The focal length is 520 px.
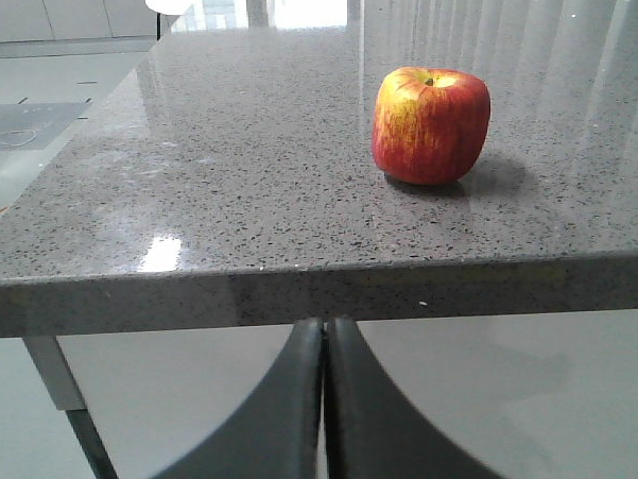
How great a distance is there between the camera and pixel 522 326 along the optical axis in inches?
11.40

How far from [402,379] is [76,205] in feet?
0.74

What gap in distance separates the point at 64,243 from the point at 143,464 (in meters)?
0.17

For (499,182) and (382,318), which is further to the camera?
(499,182)

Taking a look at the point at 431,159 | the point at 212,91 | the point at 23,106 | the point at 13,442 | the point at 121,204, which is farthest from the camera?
the point at 23,106

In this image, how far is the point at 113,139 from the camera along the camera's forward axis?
419 mm

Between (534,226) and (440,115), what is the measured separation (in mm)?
81

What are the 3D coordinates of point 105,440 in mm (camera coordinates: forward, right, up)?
(351, -139, -131)

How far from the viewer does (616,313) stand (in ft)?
0.93

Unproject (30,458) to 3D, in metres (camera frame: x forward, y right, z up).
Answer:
(1.182, -0.634, -0.481)

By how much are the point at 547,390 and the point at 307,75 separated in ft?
1.21

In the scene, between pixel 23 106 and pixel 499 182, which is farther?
pixel 23 106

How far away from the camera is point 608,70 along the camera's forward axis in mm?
504

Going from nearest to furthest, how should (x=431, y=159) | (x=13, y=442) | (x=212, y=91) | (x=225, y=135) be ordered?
(x=431, y=159) < (x=225, y=135) < (x=212, y=91) < (x=13, y=442)

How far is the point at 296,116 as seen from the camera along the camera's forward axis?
0.44 metres

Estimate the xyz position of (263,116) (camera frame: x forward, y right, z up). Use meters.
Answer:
(0.446, -0.047, 0.105)

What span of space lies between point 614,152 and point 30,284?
1.216ft

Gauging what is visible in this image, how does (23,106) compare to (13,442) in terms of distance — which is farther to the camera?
(23,106)

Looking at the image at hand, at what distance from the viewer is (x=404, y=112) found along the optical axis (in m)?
0.29

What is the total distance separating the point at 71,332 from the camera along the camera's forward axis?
28.5cm

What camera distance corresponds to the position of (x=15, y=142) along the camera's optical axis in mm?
2618

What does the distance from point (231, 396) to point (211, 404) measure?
15mm

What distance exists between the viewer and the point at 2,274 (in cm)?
27.6
